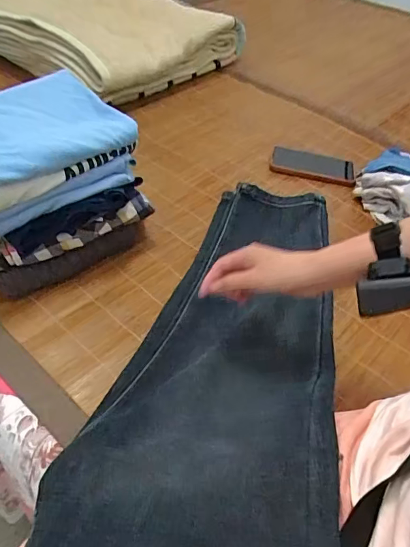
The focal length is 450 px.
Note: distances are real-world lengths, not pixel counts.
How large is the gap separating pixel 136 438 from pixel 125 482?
0.185 feet

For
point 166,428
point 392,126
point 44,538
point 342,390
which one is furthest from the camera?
point 392,126

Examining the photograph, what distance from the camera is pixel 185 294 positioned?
59.3 centimetres

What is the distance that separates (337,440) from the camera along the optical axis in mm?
386

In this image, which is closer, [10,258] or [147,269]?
[10,258]

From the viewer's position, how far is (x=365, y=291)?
16.07 inches

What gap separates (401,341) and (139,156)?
0.551 m

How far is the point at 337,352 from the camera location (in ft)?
1.899

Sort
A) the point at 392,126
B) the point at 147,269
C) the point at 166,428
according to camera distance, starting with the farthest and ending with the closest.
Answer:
the point at 392,126 > the point at 147,269 > the point at 166,428

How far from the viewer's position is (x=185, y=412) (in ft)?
1.541

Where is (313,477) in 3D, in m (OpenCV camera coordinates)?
(0.086, 0.163, 0.351)

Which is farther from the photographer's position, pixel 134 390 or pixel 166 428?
pixel 134 390

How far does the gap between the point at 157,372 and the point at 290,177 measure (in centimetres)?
49.8

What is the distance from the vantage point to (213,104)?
1023 mm

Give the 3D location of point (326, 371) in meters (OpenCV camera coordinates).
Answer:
(0.138, 0.112, 0.510)

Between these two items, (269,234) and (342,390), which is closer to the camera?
(342,390)

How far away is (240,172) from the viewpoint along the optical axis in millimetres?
857

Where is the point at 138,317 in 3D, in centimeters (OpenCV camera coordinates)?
(-8.9, 6.0, 59.3)

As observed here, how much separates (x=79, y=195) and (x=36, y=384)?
239 millimetres

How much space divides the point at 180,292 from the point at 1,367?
0.243 metres

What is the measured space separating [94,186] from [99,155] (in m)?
0.040

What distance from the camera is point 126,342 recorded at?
1.845 feet

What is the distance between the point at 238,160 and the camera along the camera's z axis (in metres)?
0.878
